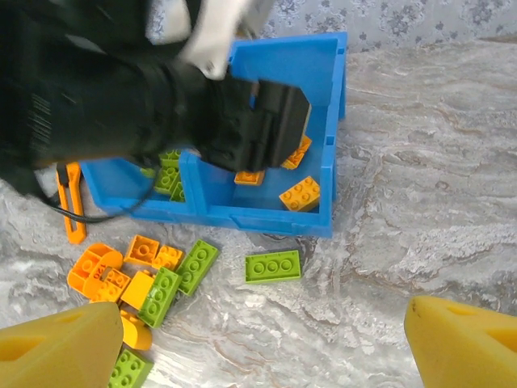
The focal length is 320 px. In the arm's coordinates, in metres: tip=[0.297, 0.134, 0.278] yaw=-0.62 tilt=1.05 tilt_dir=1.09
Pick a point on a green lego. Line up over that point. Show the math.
Green lego: pixel (160, 295)
Where the gripper would land: (326, 375)
Error right in the picture ≈ -0.182 m
Error up in the picture ≈ 0.086 m
Picture right, in the arm's axes = (cos(yaw), sin(yaw)) = (cos(-0.62), sin(-0.62)) = (0.814, -0.581)
Picture up, in the arm's axes = (-sin(yaw), cos(yaw)) = (0.581, 0.814)
Move = error right × picture right + error up × picture up = -0.182 × (0.814, -0.581) + 0.086 × (0.581, 0.814) = (-0.098, 0.176) m
Target = tip + move = (0.297, 0.134) + (-0.098, 0.176) = (0.199, 0.310) m
Length of the move = √((-0.098)² + 0.176²) = 0.201 m
Lined up before moving (within 0.02 m)? 0.201 ≥ 0.02, so no
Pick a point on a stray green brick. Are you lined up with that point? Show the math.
Stray green brick: pixel (166, 182)
Where the gripper would land: (326, 375)
Error right in the picture ≈ -0.195 m
Error up in the picture ≈ 0.245 m
Picture right, in the arm's axes = (cos(yaw), sin(yaw)) = (cos(-0.62), sin(-0.62)) = (0.814, -0.581)
Picture up, in the arm's axes = (-sin(yaw), cos(yaw)) = (0.581, 0.814)
Move = error right × picture right + error up × picture up = -0.195 × (0.814, -0.581) + 0.245 × (0.581, 0.814) = (-0.016, 0.313) m
Target = tip + move = (0.297, 0.134) + (-0.016, 0.313) = (0.281, 0.447) m
Length of the move = √((-0.016)² + 0.313²) = 0.313 m
Lined up (within 0.02 m)? 0.313 ≥ 0.02, so no
